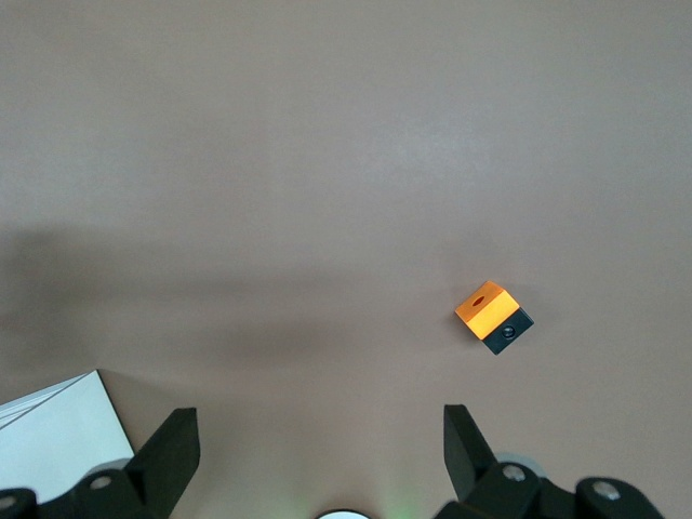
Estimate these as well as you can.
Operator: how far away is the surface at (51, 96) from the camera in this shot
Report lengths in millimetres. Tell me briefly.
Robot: The surface at (51, 96) appears at a camera distance of 622 millimeters.
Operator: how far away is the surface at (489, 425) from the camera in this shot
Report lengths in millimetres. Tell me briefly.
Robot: The surface at (489, 425) appears at a camera distance of 682 millimeters.
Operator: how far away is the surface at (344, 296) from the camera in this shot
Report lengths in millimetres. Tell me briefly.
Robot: The surface at (344, 296) appears at a camera distance of 656 millimeters.
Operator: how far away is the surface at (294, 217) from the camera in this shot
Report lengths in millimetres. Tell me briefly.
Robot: The surface at (294, 217) appears at a camera distance of 640 millimeters.
